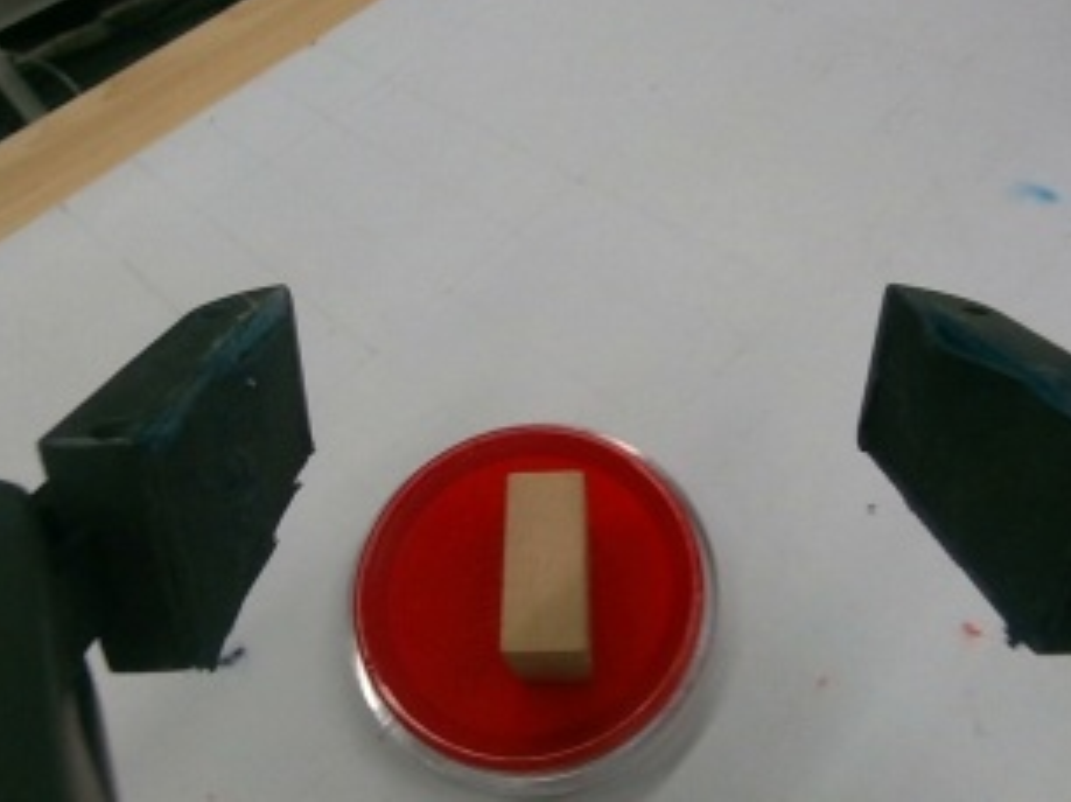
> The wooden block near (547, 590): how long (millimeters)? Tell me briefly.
About 39 mm.
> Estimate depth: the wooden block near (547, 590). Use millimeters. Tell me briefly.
Roughly 137 mm.
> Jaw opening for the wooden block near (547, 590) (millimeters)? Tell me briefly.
Around 15 mm across.
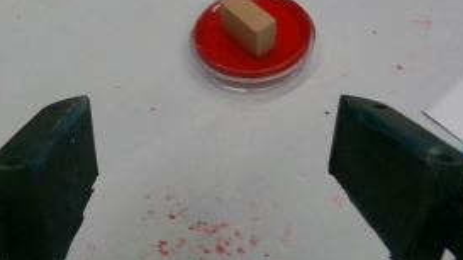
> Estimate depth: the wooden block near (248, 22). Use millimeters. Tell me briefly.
Roughly 211 mm.
